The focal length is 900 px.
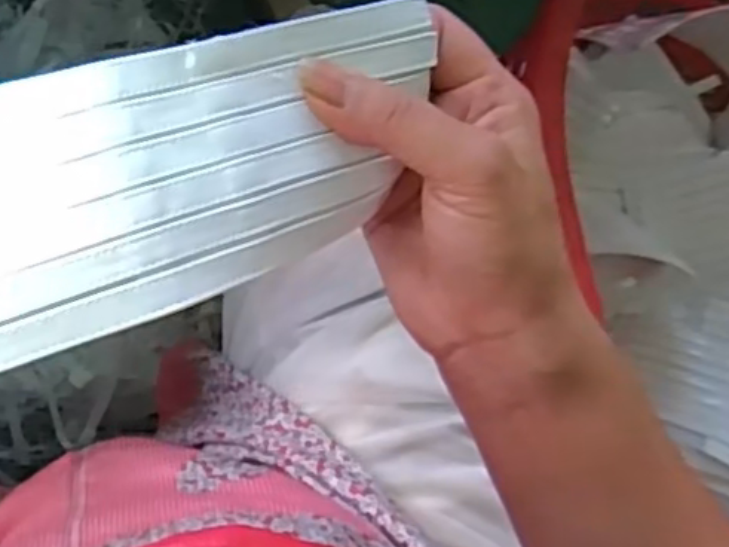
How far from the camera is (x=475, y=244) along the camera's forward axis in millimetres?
301

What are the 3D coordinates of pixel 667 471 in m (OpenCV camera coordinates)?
(0.108, 0.072, 0.351)

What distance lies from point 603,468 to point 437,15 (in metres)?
0.175

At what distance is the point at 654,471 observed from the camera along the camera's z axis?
1.148 ft

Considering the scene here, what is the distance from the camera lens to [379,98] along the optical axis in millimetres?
300

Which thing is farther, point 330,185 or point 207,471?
point 207,471

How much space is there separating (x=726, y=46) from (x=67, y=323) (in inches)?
33.66

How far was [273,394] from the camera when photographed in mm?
534

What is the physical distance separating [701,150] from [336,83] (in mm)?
634

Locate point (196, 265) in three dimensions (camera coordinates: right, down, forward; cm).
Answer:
(-5.1, -0.2, 27.0)

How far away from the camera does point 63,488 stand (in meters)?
0.491

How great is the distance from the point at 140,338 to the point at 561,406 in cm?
62.2

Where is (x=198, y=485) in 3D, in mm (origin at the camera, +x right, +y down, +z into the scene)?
(-91, 115, 486)

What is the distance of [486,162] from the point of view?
296 millimetres

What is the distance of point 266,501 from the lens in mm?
447

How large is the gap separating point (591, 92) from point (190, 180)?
67.4 cm

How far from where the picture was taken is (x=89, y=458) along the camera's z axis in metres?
0.517

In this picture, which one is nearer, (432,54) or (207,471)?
(432,54)

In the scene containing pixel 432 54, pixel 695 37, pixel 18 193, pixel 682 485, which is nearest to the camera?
pixel 18 193

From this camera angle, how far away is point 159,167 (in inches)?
10.38

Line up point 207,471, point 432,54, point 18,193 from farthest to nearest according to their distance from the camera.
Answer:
point 207,471, point 432,54, point 18,193

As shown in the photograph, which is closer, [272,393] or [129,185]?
[129,185]

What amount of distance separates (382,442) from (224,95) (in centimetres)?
28.6
